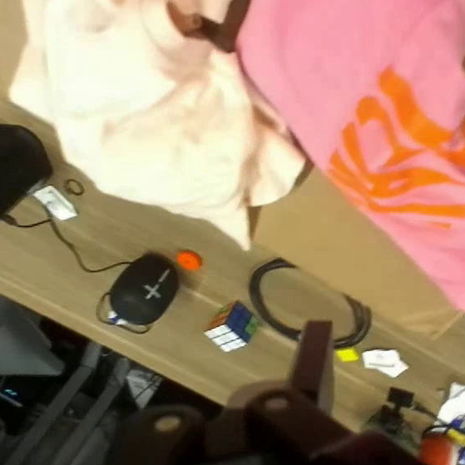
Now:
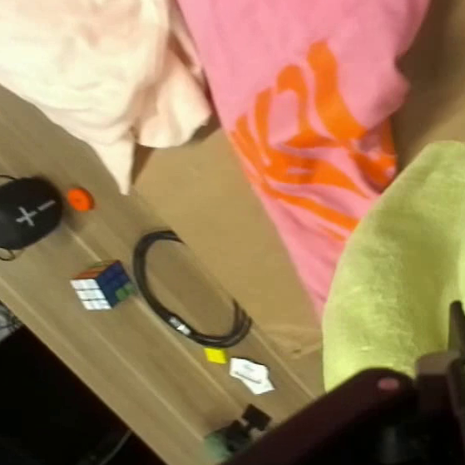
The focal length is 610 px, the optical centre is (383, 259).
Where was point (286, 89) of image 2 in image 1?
[368, 119]
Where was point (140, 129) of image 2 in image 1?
[250, 195]
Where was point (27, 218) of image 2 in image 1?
[153, 292]
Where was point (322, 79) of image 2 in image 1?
[399, 102]
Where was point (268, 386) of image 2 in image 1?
[402, 366]
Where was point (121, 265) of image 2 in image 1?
[241, 304]
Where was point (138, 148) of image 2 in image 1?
[250, 210]
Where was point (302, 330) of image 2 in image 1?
[435, 314]
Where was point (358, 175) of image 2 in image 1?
[451, 168]
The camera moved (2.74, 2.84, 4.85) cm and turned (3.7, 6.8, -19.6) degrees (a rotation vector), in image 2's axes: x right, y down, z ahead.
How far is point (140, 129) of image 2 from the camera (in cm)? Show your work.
In image 1: (250, 195)
Lens distortion: small
Corrected for the turn = (250, 195) rotated by (-3.7, -6.8, 19.6) degrees = (198, 178)
Shift in x = 198 − 140 = 58 px
Pixels from centre = 198 − 383 = -185 px
Depth = (focal length × move right − pixels from centre × move ahead) ÷ shift = (610 × 2.74 − (-185) × 4.85) ÷ 58 = (1671.4 − (-897.25)) ÷ 58 = 2568.65 ÷ 58 = 44.3 cm
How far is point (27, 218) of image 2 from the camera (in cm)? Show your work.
In image 1: (153, 292)
Lens distortion: small
Corrected for the turn = (153, 292) rotated by (-3.7, -6.8, 19.6) degrees = (63, 237)
Shift in x = 63 − 27 = 36 px
Pixels from centre = 63 − 383 = -320 px
Depth = (focal length × move right − pixels from centre × move ahead) ÷ shift = (610 × 2.74 − (-320) × 4.85) ÷ 36 = (1671.4 − (-1552)) ÷ 36 = 3223.4 ÷ 36 = 89.5 cm
